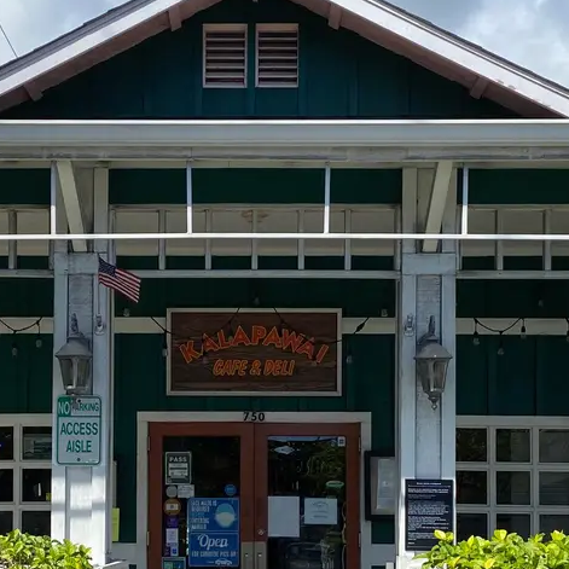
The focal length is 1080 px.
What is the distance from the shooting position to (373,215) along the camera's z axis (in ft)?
29.0

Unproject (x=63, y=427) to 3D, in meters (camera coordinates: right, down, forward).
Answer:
(-1.46, 0.94, 7.10)

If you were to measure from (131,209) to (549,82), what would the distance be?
139 inches

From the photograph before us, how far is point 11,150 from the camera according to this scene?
22.1 ft

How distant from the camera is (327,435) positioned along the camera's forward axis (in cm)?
942

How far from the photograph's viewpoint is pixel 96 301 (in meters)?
7.23

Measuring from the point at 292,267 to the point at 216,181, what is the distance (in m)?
1.99

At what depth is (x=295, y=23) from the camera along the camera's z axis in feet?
30.7

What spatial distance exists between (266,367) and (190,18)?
3.06 m

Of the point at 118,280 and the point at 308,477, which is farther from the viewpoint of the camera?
the point at 308,477

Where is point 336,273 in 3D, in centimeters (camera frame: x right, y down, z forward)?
(36, -7, 741)

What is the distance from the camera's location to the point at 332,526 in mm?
9355

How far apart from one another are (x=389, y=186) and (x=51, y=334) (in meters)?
3.55

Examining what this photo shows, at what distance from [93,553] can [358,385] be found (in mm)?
3199

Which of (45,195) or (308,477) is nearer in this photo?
(45,195)

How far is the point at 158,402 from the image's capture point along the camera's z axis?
9.42 metres

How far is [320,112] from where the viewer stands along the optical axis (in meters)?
9.30

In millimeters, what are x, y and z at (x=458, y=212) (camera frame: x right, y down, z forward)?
(1234, -513, 7703)

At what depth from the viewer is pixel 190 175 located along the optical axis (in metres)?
6.68

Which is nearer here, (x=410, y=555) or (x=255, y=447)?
(x=410, y=555)

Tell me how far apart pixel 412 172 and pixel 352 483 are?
3.17 m
